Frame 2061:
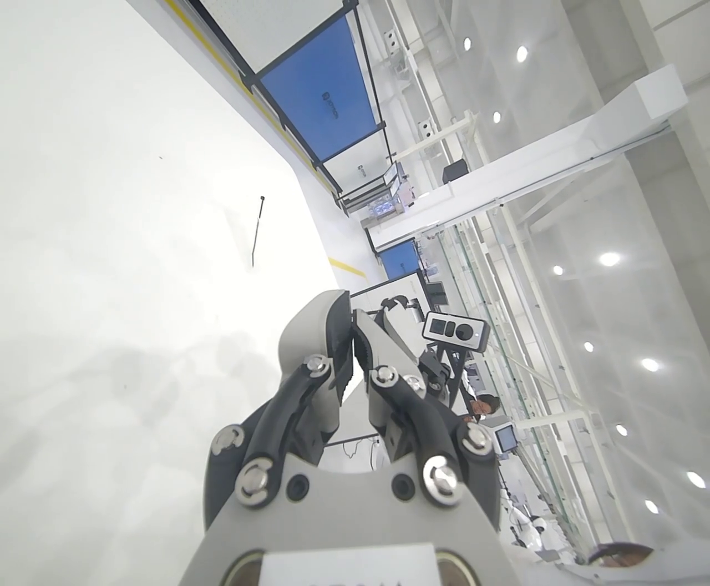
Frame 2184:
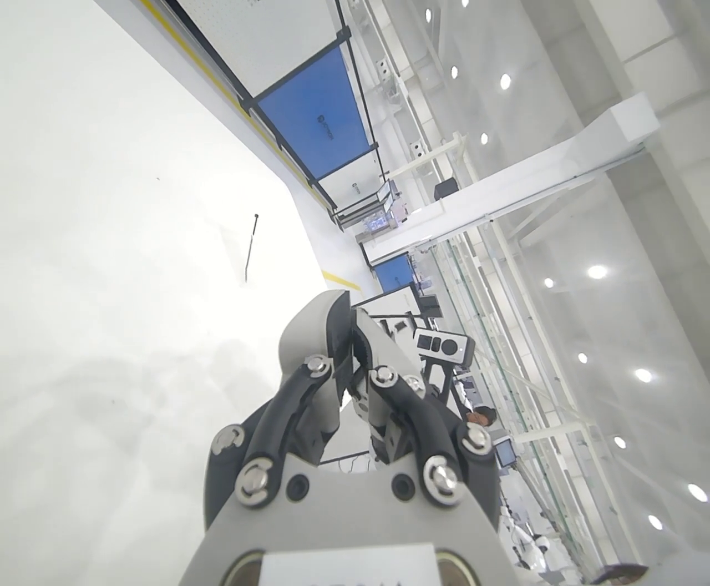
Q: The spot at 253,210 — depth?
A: 0.45 metres.
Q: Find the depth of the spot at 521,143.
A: 3.37 metres.
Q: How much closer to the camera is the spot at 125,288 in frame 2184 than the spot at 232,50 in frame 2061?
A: 1.43 metres.
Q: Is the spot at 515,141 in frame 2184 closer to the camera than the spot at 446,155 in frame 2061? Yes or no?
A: Yes.
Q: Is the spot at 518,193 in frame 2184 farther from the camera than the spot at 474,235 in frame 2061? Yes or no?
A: No.
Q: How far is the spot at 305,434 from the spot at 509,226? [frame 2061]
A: 5.27 metres.
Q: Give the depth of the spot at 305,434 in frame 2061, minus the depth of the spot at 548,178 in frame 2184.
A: -2.84 metres.
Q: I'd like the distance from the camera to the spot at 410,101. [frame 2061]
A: 4.09 metres.
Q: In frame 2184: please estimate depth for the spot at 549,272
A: 3.89 metres.
